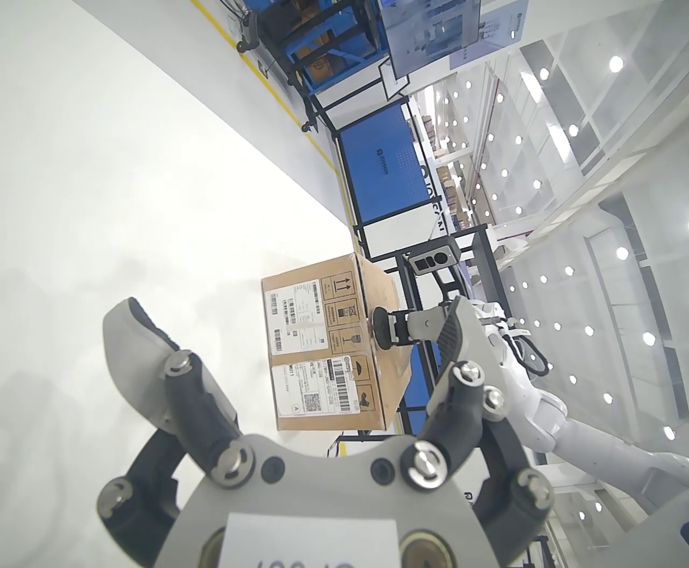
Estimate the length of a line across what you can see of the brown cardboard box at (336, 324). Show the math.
Physical size ≈ 23.0 cm
Endpoints: (330, 260), (346, 429)
Size in pixels = √((346 - 330)² + (429 - 260)²) = 170 px
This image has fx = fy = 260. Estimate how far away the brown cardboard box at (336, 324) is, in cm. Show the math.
Depth = focal length × physical size / size in pixels = 260 × 23.0 / 170 = 35.2 cm
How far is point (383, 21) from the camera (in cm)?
191.4
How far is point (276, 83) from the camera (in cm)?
232.3
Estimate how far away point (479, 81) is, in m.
4.04
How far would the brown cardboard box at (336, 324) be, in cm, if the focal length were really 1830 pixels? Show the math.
Depth = focal length × physical size / size in pixels = 1830 × 23.0 / 170 = 247.6 cm
